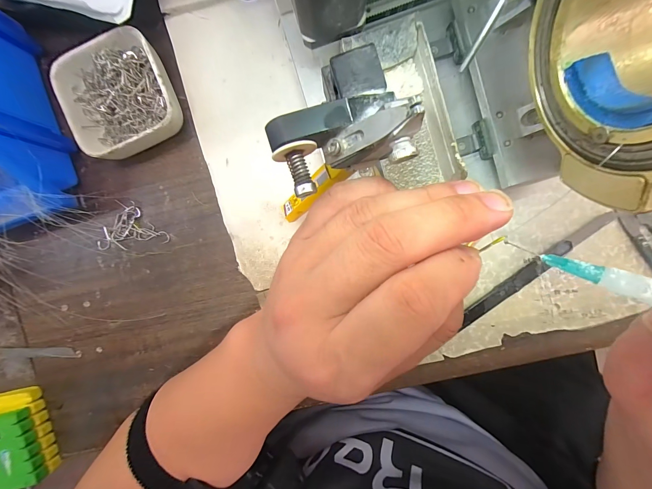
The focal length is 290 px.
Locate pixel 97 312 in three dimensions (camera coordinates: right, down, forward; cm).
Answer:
(-21.0, 6.3, 26.9)

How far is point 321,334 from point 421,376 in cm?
19.0

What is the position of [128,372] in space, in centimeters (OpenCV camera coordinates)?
(-18.2, 11.7, 26.9)

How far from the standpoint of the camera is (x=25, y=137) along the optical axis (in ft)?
0.704

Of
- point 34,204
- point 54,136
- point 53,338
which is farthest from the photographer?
point 53,338

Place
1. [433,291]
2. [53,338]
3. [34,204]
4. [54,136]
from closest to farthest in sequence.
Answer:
[433,291] < [34,204] < [54,136] < [53,338]

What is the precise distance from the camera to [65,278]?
0.267 m

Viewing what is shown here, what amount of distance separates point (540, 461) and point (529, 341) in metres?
0.137

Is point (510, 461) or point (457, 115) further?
point (510, 461)

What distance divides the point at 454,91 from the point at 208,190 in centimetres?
21.3

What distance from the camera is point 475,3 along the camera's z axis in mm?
193

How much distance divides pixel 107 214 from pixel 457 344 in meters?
0.326

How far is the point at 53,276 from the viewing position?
0.259 metres

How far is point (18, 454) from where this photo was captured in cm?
25.5

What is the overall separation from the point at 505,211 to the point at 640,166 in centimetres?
5.0

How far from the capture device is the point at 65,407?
0.908 feet

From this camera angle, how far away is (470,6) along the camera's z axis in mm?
194

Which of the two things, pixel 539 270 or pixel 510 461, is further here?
pixel 510 461

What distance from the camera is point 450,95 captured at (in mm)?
222

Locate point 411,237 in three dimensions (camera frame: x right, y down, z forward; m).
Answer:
(0.028, -0.002, 0.096)

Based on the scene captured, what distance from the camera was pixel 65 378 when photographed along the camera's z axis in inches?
10.95

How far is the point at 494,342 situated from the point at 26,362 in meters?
0.428
